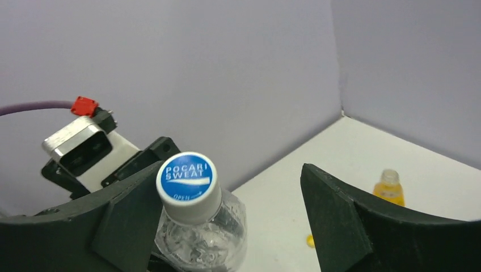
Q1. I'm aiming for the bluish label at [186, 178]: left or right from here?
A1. Easy: left.

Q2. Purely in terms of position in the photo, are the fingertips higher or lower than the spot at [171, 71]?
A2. The fingertips are lower in the photo.

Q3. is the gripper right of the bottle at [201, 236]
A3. yes

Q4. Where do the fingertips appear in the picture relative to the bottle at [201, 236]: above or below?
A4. In the picture, the fingertips are above the bottle at [201, 236].

